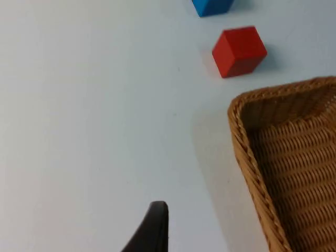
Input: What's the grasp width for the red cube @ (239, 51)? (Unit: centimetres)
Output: 7 centimetres
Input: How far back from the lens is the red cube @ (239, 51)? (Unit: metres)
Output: 0.44 metres
